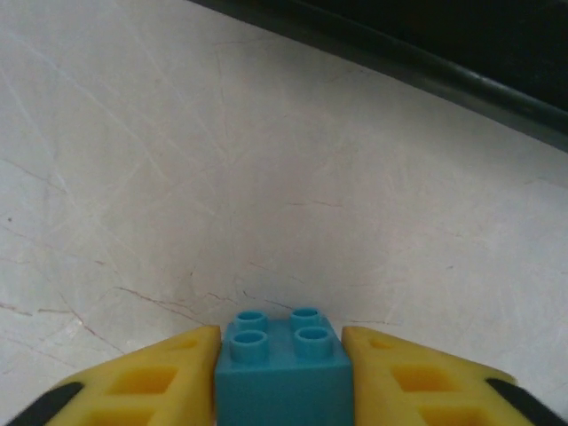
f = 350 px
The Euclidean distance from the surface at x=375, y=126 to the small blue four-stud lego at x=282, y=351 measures 7.0 cm.
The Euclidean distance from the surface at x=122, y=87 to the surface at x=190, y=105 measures 2.0 cm.
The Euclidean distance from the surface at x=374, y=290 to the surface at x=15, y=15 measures 13.3 cm.
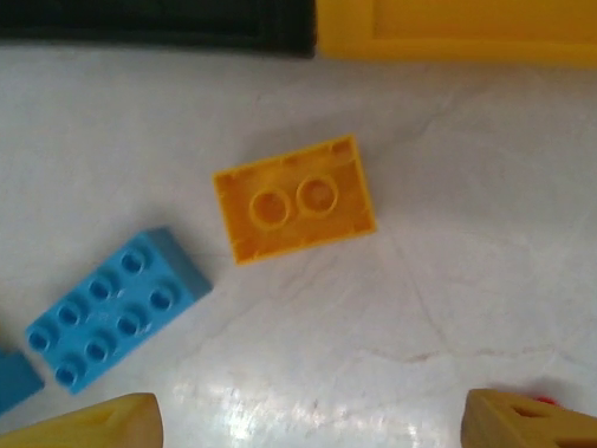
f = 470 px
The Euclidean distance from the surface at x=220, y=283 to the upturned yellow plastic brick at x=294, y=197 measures 5.1 cm.
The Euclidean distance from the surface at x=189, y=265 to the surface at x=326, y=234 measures 5.8 cm.
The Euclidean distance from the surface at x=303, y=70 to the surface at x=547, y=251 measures 10.7 cm.
